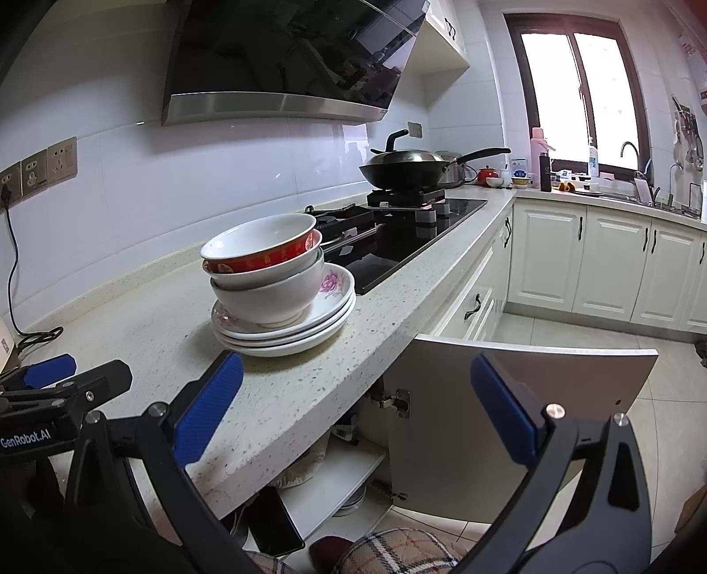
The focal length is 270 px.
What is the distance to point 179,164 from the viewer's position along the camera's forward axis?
1.748 feet

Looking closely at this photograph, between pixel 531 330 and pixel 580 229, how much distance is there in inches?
25.12

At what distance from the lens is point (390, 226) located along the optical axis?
62.0 cm

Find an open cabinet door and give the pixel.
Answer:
(582, 390)

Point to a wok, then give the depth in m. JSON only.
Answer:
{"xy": [407, 170], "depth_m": 0.736}

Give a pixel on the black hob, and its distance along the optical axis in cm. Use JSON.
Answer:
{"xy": [407, 247], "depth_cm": 45.8}

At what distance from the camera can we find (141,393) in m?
0.180

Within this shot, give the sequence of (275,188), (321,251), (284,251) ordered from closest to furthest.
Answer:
(284,251)
(321,251)
(275,188)

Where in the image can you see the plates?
(287,327)

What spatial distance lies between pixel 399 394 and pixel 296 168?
0.760 metres

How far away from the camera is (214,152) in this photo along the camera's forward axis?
603 mm

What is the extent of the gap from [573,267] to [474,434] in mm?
1339

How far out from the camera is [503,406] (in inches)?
3.01

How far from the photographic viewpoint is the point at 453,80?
1.315 m

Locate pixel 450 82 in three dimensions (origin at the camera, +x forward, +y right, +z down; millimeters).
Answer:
(1335, 593, -1232)

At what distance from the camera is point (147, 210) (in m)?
0.493

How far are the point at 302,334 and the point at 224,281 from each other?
7.3 centimetres

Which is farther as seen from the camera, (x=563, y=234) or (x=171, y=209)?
(x=563, y=234)

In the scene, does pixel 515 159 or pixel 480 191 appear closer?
pixel 480 191

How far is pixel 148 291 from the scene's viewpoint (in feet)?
1.469

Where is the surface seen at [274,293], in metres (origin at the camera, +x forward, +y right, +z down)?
(0.198, -0.062, 0.013)
